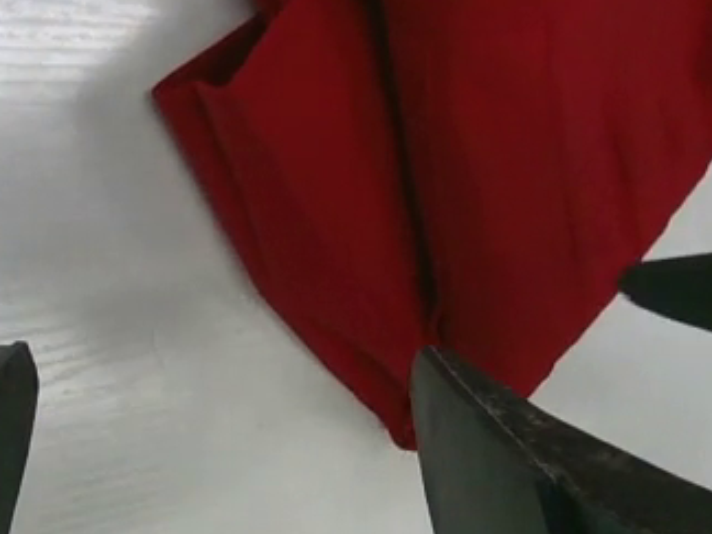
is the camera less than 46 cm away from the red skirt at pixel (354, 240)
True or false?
True
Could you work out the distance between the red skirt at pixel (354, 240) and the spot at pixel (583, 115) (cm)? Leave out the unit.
9.3
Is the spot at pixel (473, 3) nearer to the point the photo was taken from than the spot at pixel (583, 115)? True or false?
True
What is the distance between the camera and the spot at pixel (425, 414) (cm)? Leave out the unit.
15.2
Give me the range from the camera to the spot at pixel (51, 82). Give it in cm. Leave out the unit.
22.0
